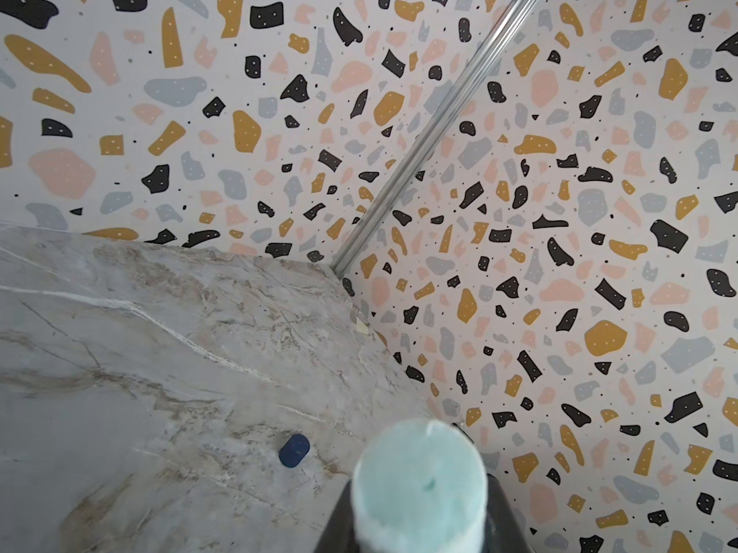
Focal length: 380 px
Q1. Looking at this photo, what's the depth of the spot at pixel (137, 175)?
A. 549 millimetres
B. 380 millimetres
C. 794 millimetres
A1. A

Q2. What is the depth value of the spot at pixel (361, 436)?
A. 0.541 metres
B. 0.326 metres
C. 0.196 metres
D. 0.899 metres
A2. A

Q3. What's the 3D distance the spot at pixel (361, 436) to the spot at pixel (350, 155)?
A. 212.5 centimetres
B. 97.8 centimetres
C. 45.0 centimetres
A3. C

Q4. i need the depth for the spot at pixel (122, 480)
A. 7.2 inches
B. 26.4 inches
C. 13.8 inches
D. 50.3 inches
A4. C

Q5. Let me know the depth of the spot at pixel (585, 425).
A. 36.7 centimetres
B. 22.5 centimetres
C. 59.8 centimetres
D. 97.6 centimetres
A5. C

